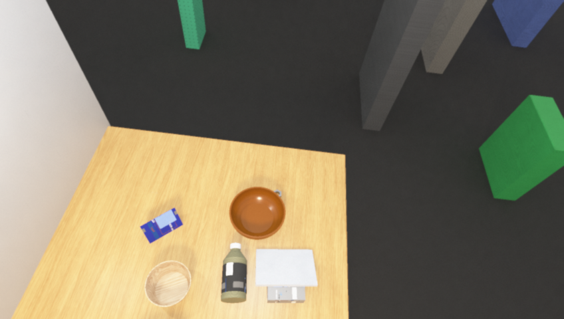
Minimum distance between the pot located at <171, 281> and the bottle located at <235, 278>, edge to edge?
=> 0.08m
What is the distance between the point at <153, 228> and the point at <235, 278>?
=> 0.28m
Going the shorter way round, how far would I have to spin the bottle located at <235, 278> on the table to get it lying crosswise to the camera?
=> 88 deg
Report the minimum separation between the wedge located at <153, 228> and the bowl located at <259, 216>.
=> 0.14m
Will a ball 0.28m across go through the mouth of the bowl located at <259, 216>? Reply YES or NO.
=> NO
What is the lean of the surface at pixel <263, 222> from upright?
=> 90 deg
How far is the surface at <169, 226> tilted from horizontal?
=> 60 deg
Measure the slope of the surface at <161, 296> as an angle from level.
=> 1 deg
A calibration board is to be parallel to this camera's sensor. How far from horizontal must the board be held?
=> 35 deg
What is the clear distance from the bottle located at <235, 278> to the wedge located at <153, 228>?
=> 0.16m
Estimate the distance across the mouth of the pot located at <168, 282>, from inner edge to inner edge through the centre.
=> 0.11m
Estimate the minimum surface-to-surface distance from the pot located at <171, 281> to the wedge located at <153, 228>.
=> 0.10m
